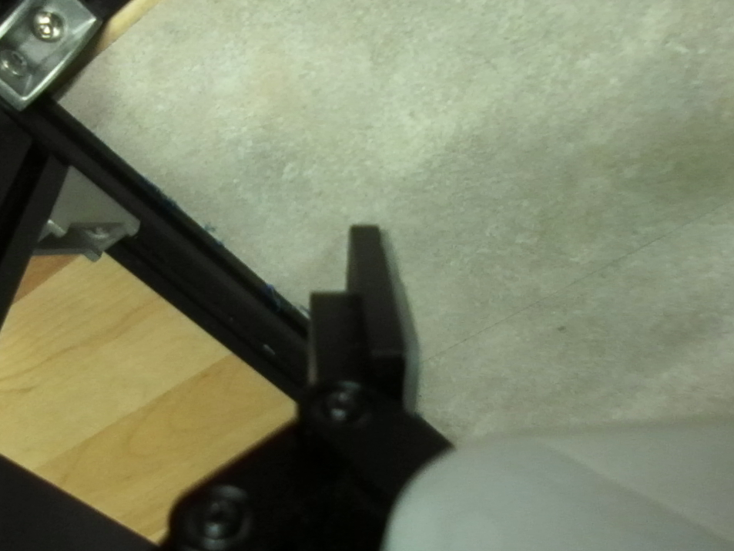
Can you tell how far the point at (26, 220) is from the camera? No need to be exact.
203 mm

Can you tell how far the point at (437, 234) is from the camera? No need to be exact.
284 mm

Can you tell how far the point at (533, 130) is from the camera? No need to be exact.
260 mm

Can you tell how far the point at (11, 201) is from the camera? No need to be exact.
203 mm

Can you tell how far the point at (395, 462) is from the camera? No need to be exact.
98 mm

Can you tell how far the point at (533, 18) is from the camera? No need to be exact.
235 mm

For this image, determine the depth of the point at (286, 136). No need to be exact.
253 mm

Could you tell me how far apart the point at (26, 220) and the point at (437, 234) really are? No need to be exact.
137 mm

